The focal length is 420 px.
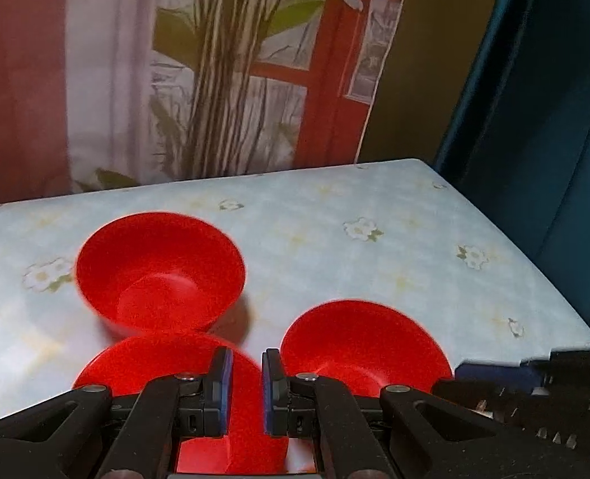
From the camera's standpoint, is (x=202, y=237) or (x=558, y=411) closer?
(x=558, y=411)

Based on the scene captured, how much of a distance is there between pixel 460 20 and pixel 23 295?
709 mm

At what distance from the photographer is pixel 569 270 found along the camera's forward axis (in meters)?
0.452

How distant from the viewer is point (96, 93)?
0.408m

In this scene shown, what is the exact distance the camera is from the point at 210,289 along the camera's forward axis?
1.046 feet

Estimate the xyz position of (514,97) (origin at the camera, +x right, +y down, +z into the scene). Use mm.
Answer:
(343, -219, 556)

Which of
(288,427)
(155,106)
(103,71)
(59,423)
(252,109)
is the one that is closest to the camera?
(59,423)

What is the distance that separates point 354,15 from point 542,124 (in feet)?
0.939

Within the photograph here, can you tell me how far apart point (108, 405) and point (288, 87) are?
47.0 centimetres

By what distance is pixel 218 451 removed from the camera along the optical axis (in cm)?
23.2

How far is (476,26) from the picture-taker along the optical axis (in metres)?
0.606

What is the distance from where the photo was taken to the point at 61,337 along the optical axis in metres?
0.266

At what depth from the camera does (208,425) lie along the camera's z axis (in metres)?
0.094

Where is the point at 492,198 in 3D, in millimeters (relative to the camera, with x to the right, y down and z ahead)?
(303, -64, 588)

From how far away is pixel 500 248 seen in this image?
1.628ft

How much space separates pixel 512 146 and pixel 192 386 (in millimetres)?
595

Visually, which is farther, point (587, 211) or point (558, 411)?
point (587, 211)

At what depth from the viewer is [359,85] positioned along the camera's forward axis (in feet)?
1.768

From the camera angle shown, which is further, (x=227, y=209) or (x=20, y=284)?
(x=227, y=209)

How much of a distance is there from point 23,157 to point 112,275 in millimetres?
250

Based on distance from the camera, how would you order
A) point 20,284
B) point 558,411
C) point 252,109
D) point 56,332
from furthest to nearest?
point 252,109
point 20,284
point 56,332
point 558,411

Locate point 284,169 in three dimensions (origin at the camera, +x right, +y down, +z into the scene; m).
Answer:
(-0.014, -0.095, 0.567)

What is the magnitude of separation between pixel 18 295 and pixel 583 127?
0.612 m
